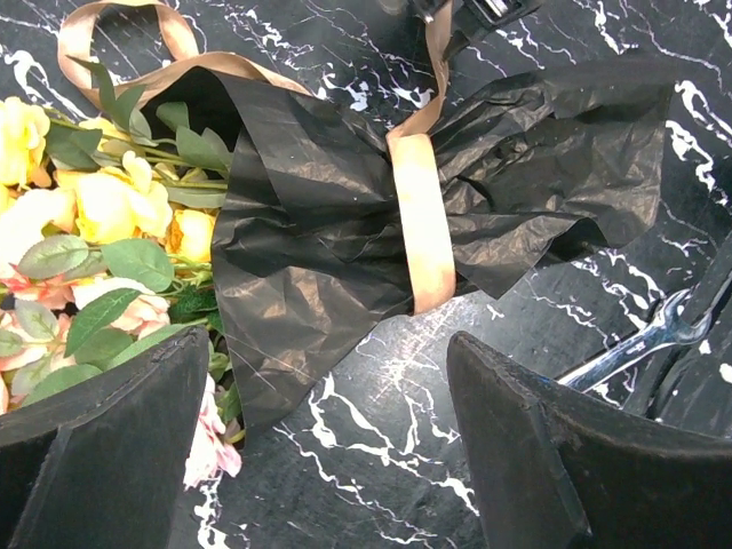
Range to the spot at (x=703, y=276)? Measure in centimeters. 43.2
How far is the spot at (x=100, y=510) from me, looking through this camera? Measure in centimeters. 7.9
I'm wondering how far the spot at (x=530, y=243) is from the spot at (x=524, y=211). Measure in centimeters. 4.8
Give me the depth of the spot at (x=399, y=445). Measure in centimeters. 37.0
